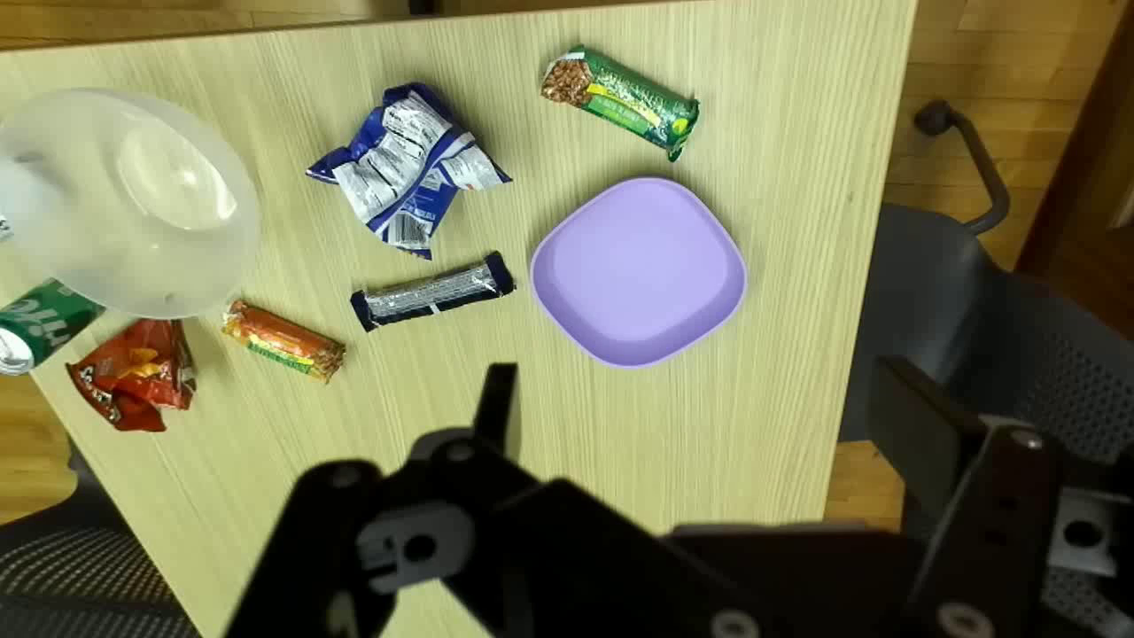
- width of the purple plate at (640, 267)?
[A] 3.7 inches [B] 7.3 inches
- [B] 7.3 inches
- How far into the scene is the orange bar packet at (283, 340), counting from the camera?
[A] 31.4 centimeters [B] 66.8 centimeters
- [B] 66.8 centimeters
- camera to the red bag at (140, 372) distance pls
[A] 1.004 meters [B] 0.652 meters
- [B] 0.652 meters
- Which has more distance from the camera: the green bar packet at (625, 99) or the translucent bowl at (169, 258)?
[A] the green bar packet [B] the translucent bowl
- [B] the translucent bowl
